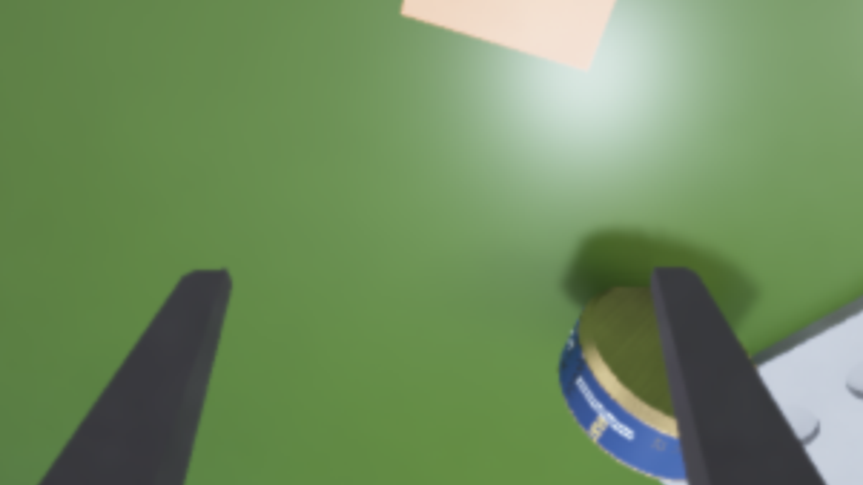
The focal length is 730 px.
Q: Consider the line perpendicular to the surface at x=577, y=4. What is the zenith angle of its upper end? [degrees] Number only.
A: 0
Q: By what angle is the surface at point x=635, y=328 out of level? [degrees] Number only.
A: 90
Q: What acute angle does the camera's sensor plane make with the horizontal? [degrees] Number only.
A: 39
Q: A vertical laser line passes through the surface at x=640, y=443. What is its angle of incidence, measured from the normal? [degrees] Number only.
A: 16
